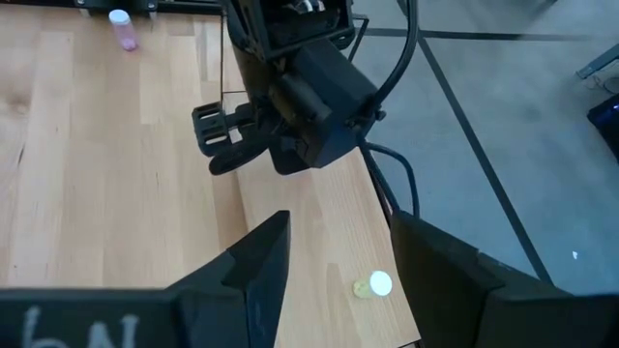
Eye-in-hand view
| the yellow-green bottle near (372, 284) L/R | Right |
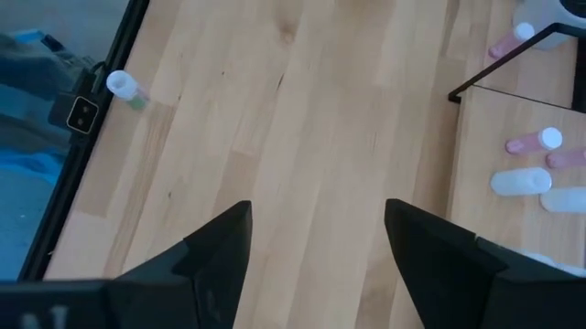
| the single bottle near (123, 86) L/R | Left |
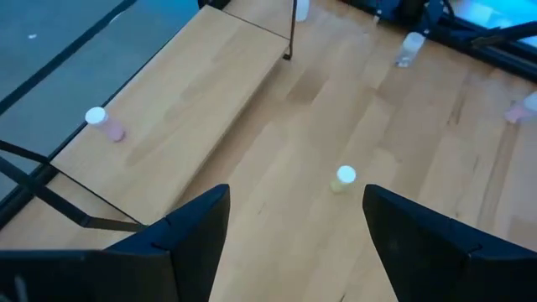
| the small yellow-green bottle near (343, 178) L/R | Right |
